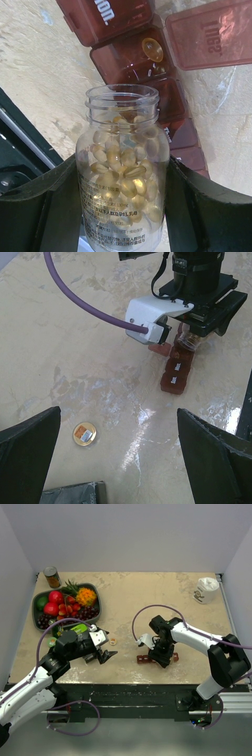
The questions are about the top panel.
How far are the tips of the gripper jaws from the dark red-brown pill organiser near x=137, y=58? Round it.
The fingertips are 0.07 metres from the dark red-brown pill organiser near x=137, y=58.
